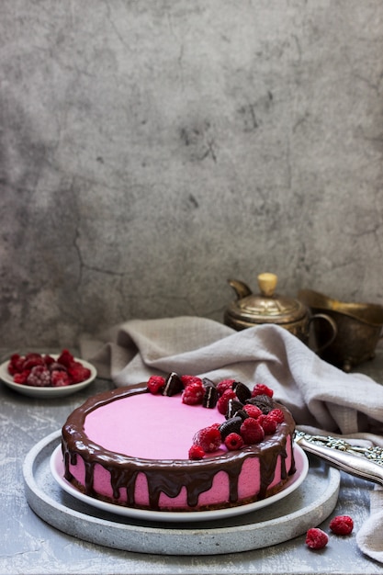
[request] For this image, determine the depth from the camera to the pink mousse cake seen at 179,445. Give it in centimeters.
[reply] Approx. 125.0 centimeters
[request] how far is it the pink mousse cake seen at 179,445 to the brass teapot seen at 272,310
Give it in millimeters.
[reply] Approx. 405 millimeters
